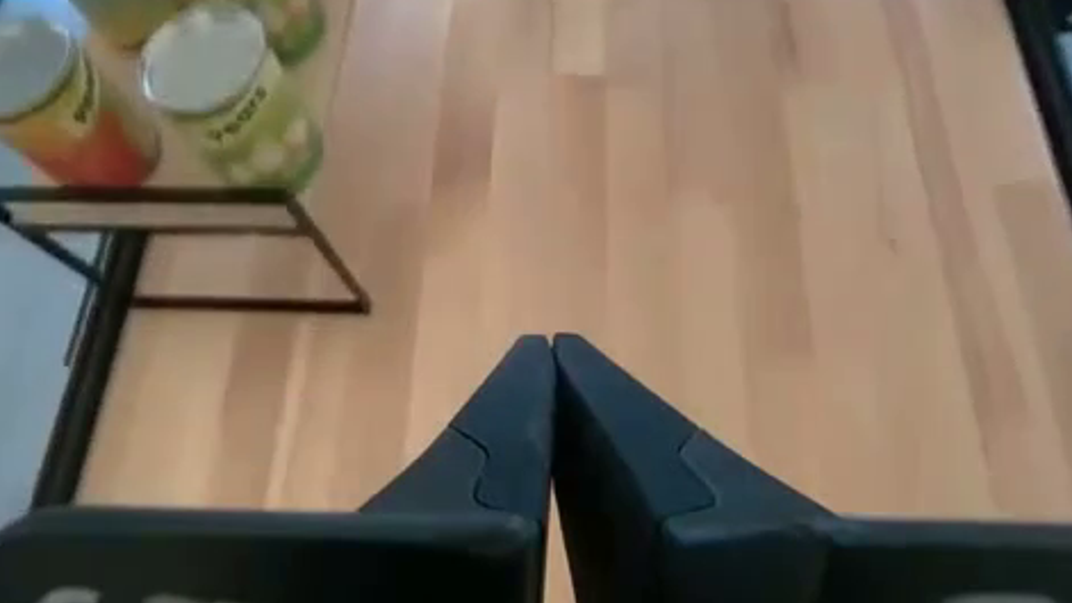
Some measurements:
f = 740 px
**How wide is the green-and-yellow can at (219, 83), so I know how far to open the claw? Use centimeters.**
Best guess: 6.2 cm.

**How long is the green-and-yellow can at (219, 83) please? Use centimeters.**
Around 11.3 cm, longest side.

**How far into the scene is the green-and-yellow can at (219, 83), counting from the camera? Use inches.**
Close to 14.4 in.

